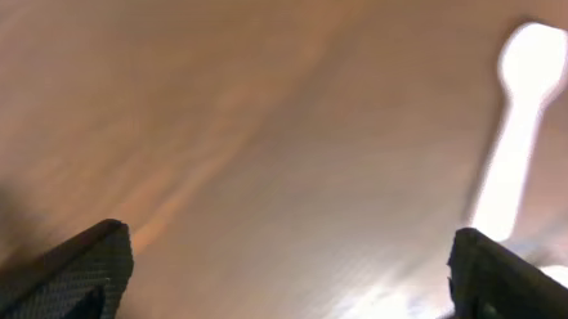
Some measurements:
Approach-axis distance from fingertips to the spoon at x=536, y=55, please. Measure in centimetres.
That'd be 21.8 centimetres.
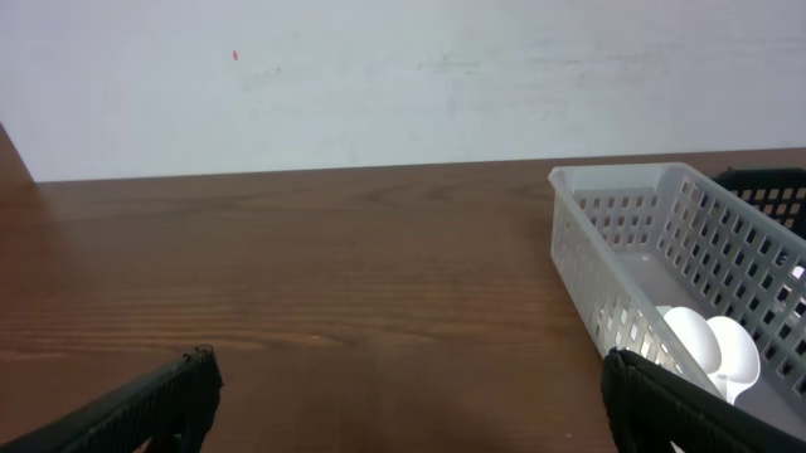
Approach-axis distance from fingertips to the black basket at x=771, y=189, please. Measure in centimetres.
That'd be 26.7 centimetres.
